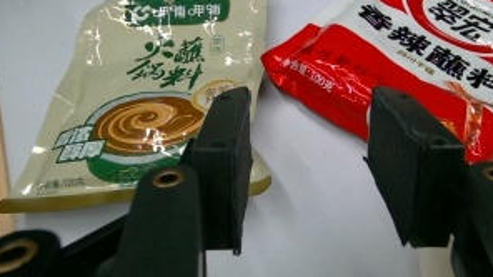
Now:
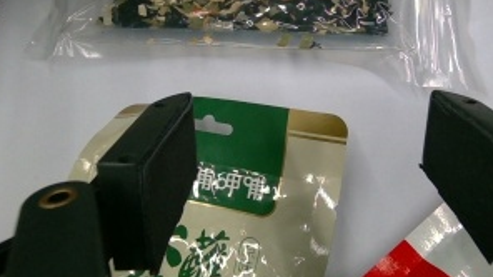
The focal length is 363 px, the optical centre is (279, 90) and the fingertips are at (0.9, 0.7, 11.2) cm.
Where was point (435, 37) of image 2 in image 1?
out of view
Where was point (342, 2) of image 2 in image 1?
out of view
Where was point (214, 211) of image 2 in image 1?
[189, 27]
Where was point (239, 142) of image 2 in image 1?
out of view
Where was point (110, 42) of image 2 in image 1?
out of view
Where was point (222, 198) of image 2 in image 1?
[194, 19]
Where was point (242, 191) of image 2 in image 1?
[206, 13]
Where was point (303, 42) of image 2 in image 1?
out of view
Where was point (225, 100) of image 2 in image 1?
out of view
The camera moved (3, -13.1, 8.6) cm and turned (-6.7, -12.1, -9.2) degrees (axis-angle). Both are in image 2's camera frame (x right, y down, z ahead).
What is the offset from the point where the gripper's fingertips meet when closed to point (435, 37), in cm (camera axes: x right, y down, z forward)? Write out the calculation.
Match in image 1: out of view, so can't triangulate
Depth by eye ≈ 20.5 cm
Right of the camera = (x − centre x) × depth / focal length = (435 − 279) × 20.5 / 363 = 8.8 cm
Down from the camera = (y − centre y) × depth / focal length = (37 − 90) × 20.5 / 363 = -3.0 cm
From the fingertips = (right, down, depth) − fingertips = (8.8, -3.0, 20.5) − (0.9, 0.7, 11.2) = (7.9, -3.7, 9.3) cm
If I closed now, would that point be between the fingertips? no
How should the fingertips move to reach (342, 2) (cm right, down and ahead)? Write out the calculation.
Match in image 1: out of view, so can't triangulate
Depth by eye ≈ 21.5 cm
Right of the camera = (x − centre x) × depth / focal length = (342 − 279) × 21.5 / 363 = 3.7 cm
Down from the camera = (y − centre y) × depth / focal length = (2 − 90) × 21.5 / 363 = -5.2 cm
From the fingertips = (right, down, depth) − fingertips = (3.7, -5.2, 21.5) − (0.9, 0.7, 11.2) = (2.8, -5.9, 10.3) cm
If I closed now, would that point be between the fingertips? no
